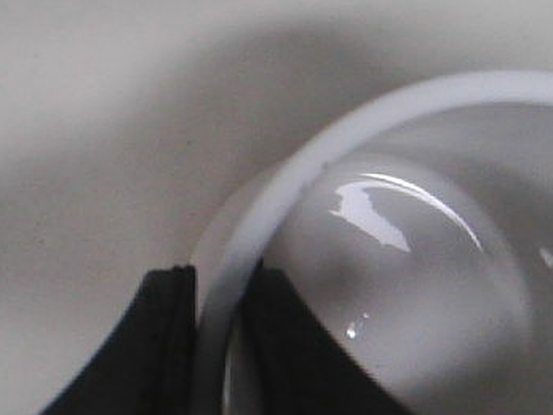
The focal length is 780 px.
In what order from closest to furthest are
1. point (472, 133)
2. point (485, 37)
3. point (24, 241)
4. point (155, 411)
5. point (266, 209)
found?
point (155, 411) < point (266, 209) < point (472, 133) < point (24, 241) < point (485, 37)

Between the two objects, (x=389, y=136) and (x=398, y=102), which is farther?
(x=389, y=136)

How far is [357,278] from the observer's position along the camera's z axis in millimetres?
188

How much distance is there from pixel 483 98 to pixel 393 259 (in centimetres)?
7.2

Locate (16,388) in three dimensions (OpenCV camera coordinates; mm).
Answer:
(-57, 40, 172)

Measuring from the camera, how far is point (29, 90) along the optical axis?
172 mm

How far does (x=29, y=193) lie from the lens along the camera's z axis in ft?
0.566

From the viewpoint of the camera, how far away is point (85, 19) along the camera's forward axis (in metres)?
0.175

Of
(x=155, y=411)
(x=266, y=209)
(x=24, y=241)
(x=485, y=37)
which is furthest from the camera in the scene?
(x=485, y=37)

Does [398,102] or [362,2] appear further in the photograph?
[362,2]

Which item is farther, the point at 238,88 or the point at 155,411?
the point at 238,88

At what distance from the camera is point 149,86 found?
17.9 cm

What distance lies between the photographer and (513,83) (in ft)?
0.403

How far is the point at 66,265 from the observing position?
17.5 cm

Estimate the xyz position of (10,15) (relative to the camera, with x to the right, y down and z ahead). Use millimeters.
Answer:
(-60, -43, 171)

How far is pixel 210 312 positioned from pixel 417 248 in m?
0.089

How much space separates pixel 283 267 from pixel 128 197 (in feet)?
0.129

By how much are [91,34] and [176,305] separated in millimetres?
91

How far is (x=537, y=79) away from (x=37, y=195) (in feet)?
0.352

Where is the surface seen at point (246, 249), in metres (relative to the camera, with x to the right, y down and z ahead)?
(-0.004, 0.006, 0.113)

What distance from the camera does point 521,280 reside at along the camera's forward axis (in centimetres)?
18.6

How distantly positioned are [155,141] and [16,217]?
3.6cm

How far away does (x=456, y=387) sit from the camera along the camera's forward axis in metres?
0.190
